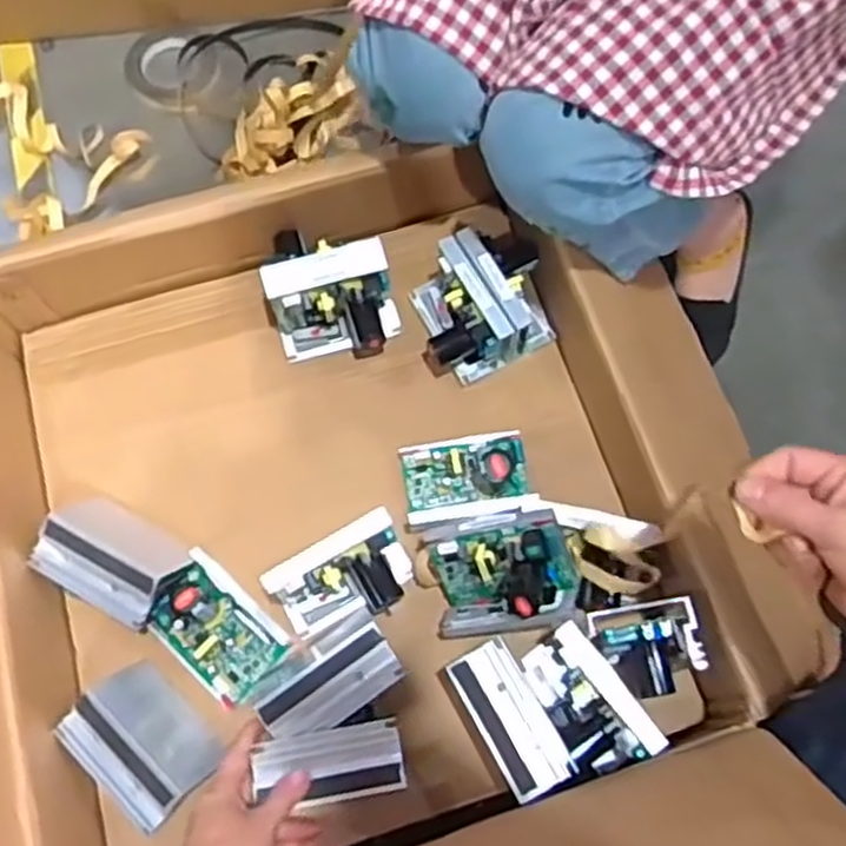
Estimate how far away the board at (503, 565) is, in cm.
69.8
